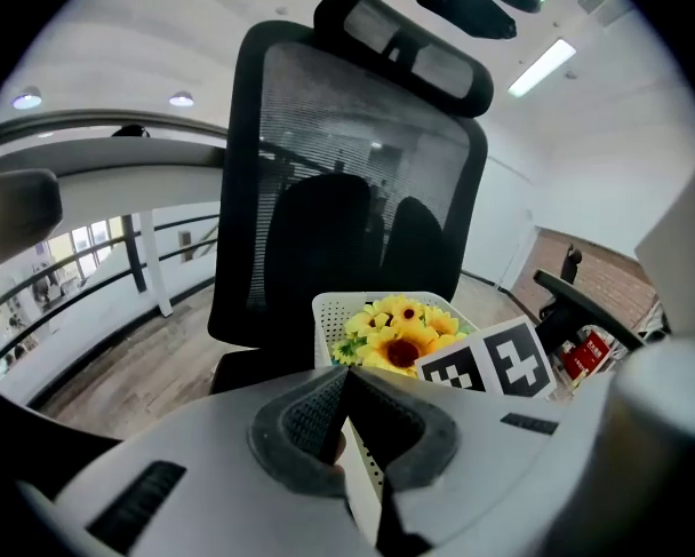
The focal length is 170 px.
Find the depth of point (481, 291).
[a] 2.68 meters
[b] 1.23 meters
-> a
From the camera's viewpoint, is point (478, 312) closer in than point (462, 321)?
[a] No
[b] Yes
-> a
How far into the scene is point (473, 261), counting from the camera?
[a] 5.36 meters
[b] 3.13 meters
[c] 1.83 meters
[d] 1.07 meters
-> b
